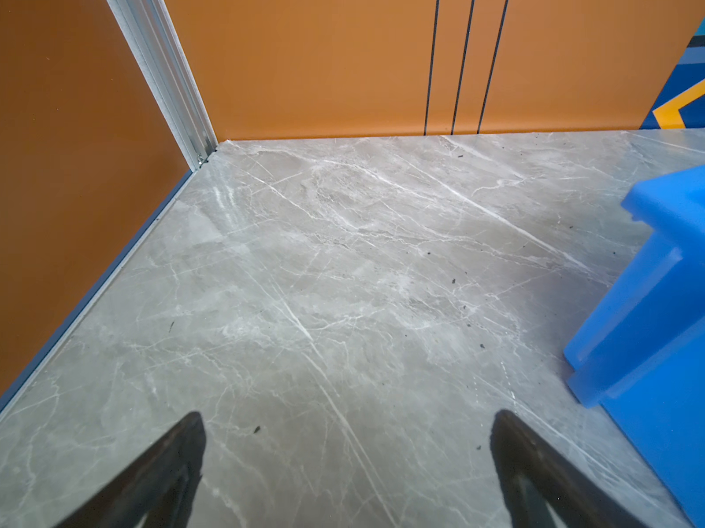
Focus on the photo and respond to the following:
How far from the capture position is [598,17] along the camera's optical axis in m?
0.319

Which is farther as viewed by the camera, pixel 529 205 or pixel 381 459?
pixel 529 205

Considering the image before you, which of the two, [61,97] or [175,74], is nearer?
[61,97]

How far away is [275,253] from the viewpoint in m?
0.267

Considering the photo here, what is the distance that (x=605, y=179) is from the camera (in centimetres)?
29.9

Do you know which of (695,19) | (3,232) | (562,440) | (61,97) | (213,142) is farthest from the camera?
(213,142)

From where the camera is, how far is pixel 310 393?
0.606 ft

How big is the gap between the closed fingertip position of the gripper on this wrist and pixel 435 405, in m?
0.097

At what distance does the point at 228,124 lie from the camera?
0.447 meters

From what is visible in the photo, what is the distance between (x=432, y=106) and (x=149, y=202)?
1.290 ft

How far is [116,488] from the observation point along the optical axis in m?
0.064

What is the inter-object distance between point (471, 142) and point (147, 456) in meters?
0.400

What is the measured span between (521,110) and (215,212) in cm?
40.4

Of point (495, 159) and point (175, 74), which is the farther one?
point (175, 74)

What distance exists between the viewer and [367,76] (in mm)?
382

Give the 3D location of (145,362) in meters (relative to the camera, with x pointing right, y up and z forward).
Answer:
(-0.144, -0.064, 0.208)

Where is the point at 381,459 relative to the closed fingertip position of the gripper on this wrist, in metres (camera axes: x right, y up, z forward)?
(0.016, -0.048, 0.064)

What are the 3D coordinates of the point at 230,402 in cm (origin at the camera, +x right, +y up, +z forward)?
(-7.6, -8.0, 18.5)

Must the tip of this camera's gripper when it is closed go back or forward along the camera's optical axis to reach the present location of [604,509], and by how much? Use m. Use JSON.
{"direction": "back", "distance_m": 0.034}

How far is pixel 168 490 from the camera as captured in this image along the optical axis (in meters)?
0.076

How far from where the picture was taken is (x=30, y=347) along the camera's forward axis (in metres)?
0.256

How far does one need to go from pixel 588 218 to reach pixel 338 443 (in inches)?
10.76

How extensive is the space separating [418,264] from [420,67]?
0.871 ft

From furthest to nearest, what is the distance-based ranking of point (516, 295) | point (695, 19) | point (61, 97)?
point (695, 19) → point (61, 97) → point (516, 295)

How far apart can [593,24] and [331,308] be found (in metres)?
0.410

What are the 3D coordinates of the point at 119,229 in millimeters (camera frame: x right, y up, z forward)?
(-267, 37, 341)

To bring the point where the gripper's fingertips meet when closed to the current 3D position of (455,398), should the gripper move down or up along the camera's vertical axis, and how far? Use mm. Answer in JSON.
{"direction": "down", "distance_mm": 24}
